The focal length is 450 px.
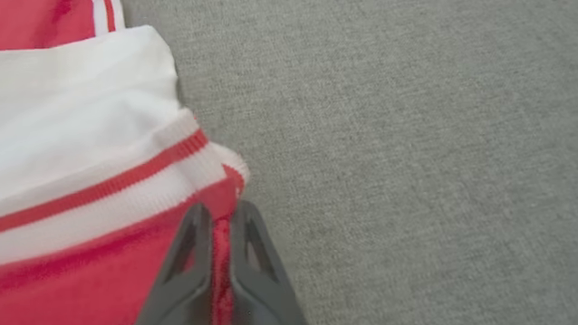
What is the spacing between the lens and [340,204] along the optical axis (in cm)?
14.0

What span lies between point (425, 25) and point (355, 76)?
0.04 m

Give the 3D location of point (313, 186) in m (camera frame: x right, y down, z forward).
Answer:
(0.008, 0.008, 0.145)

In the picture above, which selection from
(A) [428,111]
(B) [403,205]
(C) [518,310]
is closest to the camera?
(C) [518,310]

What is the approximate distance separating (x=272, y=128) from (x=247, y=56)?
0.04 meters

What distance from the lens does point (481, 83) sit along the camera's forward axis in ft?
0.56

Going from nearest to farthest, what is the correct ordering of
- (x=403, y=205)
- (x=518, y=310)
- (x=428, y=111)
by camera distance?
(x=518, y=310) → (x=403, y=205) → (x=428, y=111)

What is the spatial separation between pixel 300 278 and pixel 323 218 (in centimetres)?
2.1

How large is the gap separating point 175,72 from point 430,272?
0.388 feet

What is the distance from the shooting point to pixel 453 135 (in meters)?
0.16

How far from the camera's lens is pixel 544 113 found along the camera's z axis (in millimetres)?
160

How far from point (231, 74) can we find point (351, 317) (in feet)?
0.35

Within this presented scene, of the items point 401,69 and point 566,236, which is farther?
point 401,69

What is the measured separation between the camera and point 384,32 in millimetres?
193

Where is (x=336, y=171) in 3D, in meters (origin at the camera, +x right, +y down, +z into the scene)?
(0.016, 0.003, 0.148)

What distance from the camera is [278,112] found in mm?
165

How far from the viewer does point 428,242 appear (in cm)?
13.2

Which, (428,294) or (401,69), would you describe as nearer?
(428,294)

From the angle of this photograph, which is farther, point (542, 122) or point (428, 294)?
point (542, 122)

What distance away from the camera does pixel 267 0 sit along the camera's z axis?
0.705 feet

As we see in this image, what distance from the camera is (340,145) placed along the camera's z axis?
6.08 inches

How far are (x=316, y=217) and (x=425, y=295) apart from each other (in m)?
0.04

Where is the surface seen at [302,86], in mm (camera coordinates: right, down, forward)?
(5, -29, 173)
